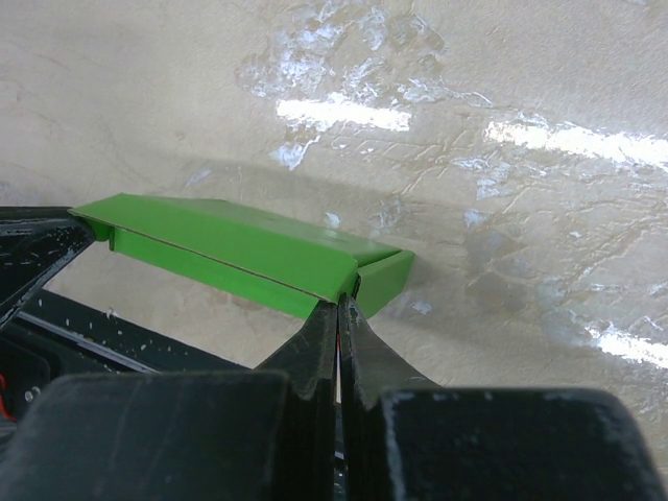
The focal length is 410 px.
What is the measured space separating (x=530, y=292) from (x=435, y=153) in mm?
84

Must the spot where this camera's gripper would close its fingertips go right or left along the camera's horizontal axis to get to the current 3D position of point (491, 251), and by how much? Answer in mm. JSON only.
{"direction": "right", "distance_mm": 76}

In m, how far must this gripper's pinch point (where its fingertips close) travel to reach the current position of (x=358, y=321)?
0.03

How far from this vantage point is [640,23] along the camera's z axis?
0.566 feet

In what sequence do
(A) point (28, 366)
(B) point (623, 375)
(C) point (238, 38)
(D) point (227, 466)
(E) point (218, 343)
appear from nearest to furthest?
(D) point (227, 466), (B) point (623, 375), (C) point (238, 38), (E) point (218, 343), (A) point (28, 366)

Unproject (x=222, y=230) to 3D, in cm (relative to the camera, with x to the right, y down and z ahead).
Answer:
(-4.8, -1.1, 16.5)

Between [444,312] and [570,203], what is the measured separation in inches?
3.18

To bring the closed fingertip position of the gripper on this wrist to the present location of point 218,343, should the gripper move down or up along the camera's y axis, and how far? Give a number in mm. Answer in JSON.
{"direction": "down", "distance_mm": 42}

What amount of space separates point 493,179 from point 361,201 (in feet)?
0.23

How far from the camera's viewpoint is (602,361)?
19.2 cm

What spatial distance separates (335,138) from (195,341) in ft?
0.56

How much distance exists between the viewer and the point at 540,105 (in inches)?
7.49

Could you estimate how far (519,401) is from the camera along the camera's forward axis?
0.106 ft

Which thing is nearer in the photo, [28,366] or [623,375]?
[623,375]

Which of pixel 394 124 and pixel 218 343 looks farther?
pixel 218 343

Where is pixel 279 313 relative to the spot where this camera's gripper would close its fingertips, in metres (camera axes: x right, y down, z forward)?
(-0.038, 0.018, 0.109)

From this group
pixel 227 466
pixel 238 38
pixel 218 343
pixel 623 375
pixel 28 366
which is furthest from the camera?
pixel 28 366

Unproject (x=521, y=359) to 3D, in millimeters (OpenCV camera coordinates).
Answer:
(90, 52, 206)

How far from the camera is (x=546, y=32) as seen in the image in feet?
0.61

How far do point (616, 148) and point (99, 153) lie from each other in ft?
1.08

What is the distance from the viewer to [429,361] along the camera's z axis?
22.5 cm

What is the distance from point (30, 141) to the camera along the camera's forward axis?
0.34 meters

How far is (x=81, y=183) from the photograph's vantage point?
0.32 metres

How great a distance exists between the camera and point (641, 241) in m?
0.18

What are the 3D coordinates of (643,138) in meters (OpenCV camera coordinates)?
(0.131, -0.052, 0.176)

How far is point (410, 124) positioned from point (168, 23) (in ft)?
0.59

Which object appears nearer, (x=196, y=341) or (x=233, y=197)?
(x=233, y=197)
